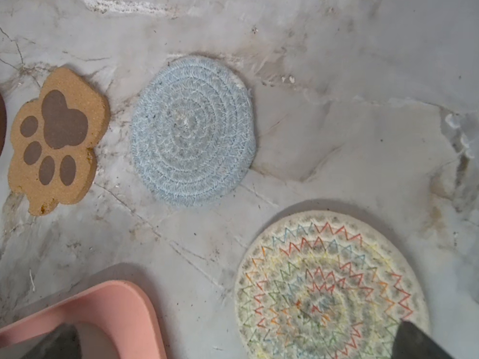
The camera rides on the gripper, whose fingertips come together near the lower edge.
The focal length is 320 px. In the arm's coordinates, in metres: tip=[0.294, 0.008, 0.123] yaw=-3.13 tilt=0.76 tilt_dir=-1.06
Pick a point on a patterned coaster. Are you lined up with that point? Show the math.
Patterned coaster: at (327, 285)
Spot straight below the gripper: (312, 282)
Gap right in the picture ≈ 0.008 m
Gap up in the picture ≈ -0.001 m
Picture right, in the arm's axes = (cos(yaw), sin(yaw)) = (cos(-3.13), sin(-3.13)) = (-1.000, -0.012)
Picture up, in the arm's axes = (-sin(yaw), cos(yaw)) = (0.012, -1.000)
Move = gap right × picture right + gap up × picture up = 0.008 × (-1.000, -0.012) + (-0.001) × (0.012, -1.000) = (-0.008, 0.001) m
Goal = tip + move = (0.294, 0.008) + (-0.008, 0.001) = (0.286, 0.009) m
Length of the move = √((-0.008)² + 0.001²) = 0.008 m
Lined up (within 0.02 m)? 0.008 < 0.02, so yes
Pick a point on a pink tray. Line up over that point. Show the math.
Pink tray: at (113, 305)
Spot straight below the gripper: (312, 282)
Gap right in the picture ≈ -0.148 m
Gap up in the picture ≈ -0.026 m
Picture right, in the arm's axes = (cos(yaw), sin(yaw)) = (cos(-3.13), sin(-3.13)) = (-1.000, -0.012)
Picture up, in the arm's axes = (-sin(yaw), cos(yaw)) = (0.012, -1.000)
Move = gap right × picture right + gap up × picture up = -0.148 × (-1.000, -0.012) + (-0.026) × (0.012, -1.000) = (0.148, 0.028) m
Goal = tip + move = (0.294, 0.008) + (0.148, 0.028) = (0.442, 0.036) m
Length of the move = √(0.148² + 0.028²) = 0.151 m
Lined up to begin with (within 0.02 m)? 0.151 ≥ 0.02, so no
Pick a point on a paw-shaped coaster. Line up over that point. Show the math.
Paw-shaped coaster: at (61, 123)
Spot straight below the gripper: (312, 282)
Gap right in the picture ≈ -0.216 m
Gap up in the picture ≈ 0.112 m
Picture right, in the arm's axes = (cos(yaw), sin(yaw)) = (cos(-3.13), sin(-3.13)) = (-1.000, -0.012)
Picture up, in the arm's axes = (-sin(yaw), cos(yaw)) = (0.012, -1.000)
Move = gap right × picture right + gap up × picture up = -0.216 × (-1.000, -0.012) + 0.112 × (0.012, -1.000) = (0.217, -0.109) m
Goal = tip + move = (0.294, 0.008) + (0.217, -0.109) = (0.511, -0.101) m
Length of the move = √(0.217² + (-0.109)²) = 0.243 m
Lined up to begin with (within 0.02 m)? 0.243 ≥ 0.02, so no
